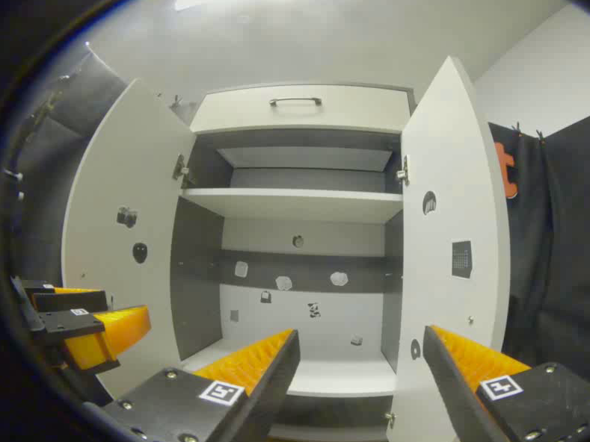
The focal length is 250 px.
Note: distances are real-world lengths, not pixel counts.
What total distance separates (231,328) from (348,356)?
0.366 meters

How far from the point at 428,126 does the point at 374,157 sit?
0.297 meters

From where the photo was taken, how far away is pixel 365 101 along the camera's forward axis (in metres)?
0.448

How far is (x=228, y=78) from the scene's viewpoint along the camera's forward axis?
1.702 meters

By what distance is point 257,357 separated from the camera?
0.109 meters

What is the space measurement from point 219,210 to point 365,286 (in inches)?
18.07

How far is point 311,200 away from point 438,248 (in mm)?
273

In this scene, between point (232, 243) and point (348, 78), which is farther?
point (348, 78)

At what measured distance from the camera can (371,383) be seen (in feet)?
1.232

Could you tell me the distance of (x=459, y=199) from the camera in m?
0.195

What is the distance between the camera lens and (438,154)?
248mm

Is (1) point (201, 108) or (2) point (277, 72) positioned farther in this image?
(2) point (277, 72)

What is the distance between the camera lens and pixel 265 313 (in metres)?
0.657

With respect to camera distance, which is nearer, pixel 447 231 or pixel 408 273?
pixel 447 231

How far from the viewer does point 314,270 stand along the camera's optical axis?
659 mm

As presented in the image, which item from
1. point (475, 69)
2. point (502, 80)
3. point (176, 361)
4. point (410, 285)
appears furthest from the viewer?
point (475, 69)

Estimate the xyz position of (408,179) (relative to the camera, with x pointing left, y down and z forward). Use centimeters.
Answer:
(-18.4, -8.1, 35.8)

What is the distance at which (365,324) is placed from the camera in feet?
1.963

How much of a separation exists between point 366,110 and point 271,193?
0.275 meters

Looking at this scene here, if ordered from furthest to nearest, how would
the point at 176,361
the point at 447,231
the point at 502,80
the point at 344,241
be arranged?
the point at 502,80, the point at 344,241, the point at 176,361, the point at 447,231

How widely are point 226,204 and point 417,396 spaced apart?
562 mm

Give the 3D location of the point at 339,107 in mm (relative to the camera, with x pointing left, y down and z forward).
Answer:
(-77, -273, 448)

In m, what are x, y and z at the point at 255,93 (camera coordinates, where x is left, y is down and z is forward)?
(0.113, -0.333, 0.489)
